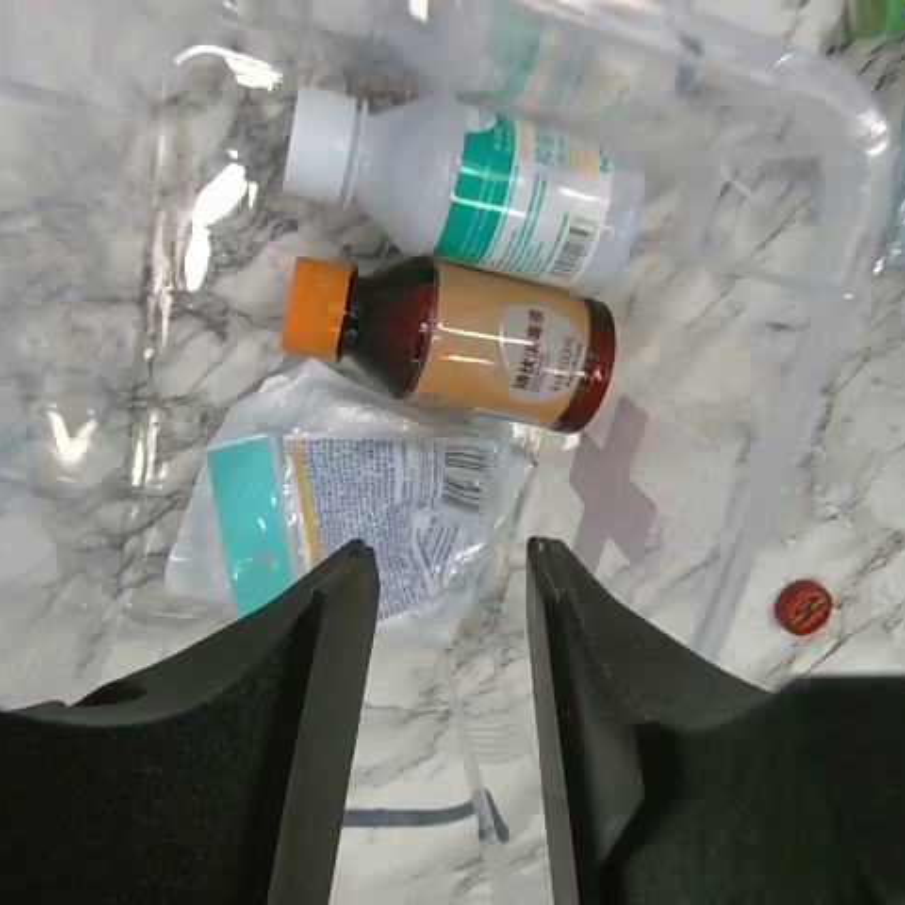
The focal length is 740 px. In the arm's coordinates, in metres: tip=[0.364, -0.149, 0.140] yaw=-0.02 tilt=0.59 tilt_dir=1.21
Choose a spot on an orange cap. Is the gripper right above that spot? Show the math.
Orange cap: pixel (313, 329)
Going straight down, the gripper lands at: (392, 422)
Offset right in the picture ≈ -0.024 m
Offset up in the picture ≈ 0.034 m
Picture right, in the arm's axes = (cos(yaw), sin(yaw)) = (cos(-0.02), sin(-0.02)) = (1.000, -0.020)
Picture up, in the arm's axes = (-sin(yaw), cos(yaw)) = (0.020, 1.000)
Move = offset right × picture right + offset up × picture up = -0.024 × (1.000, -0.020) + 0.034 × (0.020, 1.000) = (-0.023, 0.034) m
New position = tip + move = (0.364, -0.149) + (-0.023, 0.034) = (0.341, -0.115) m
Distance to move = √((-0.023)² + 0.034²) = 0.041 m
Lined up (within 0.02 m)? 0.041 ≥ 0.02, so no
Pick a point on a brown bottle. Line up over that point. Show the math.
Brown bottle: pixel (447, 334)
Going straight down, the gripper lands at: (392, 422)
Offset right in the picture ≈ 0.014 m
Offset up in the picture ≈ 0.032 m
Picture right, in the arm's axes = (cos(yaw), sin(yaw)) = (cos(-0.02), sin(-0.02)) = (1.000, -0.020)
Picture up, in the arm's axes = (-sin(yaw), cos(yaw)) = (0.020, 1.000)
Move = offset right × picture right + offset up × picture up = 0.014 × (1.000, -0.020) + 0.032 × (0.020, 1.000) = (0.015, 0.032) m
New position = tip + move = (0.364, -0.149) + (0.015, 0.032) = (0.379, -0.117) m
Distance to move = √(0.015² + 0.032²) = 0.035 m
Lined up to begin with (within 0.02 m)? 0.035 ≥ 0.02, so no
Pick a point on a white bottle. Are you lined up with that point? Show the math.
White bottle: pixel (472, 187)
Going straight down, the gripper lands at: (392, 422)
Offset right in the picture ≈ 0.021 m
Offset up in the picture ≈ 0.071 m
Picture right, in the arm's axes = (cos(yaw), sin(yaw)) = (cos(-0.02), sin(-0.02)) = (1.000, -0.020)
Picture up, in the arm's axes = (-sin(yaw), cos(yaw)) = (0.020, 1.000)
Move = offset right × picture right + offset up × picture up = 0.021 × (1.000, -0.020) + 0.071 × (0.020, 1.000) = (0.022, 0.071) m
New position = tip + move = (0.364, -0.149) + (0.022, 0.071) = (0.386, -0.078) m
Distance to move = √(0.022² + 0.071²) = 0.074 m
Lined up (within 0.02 m)? 0.074 ≥ 0.02, so no
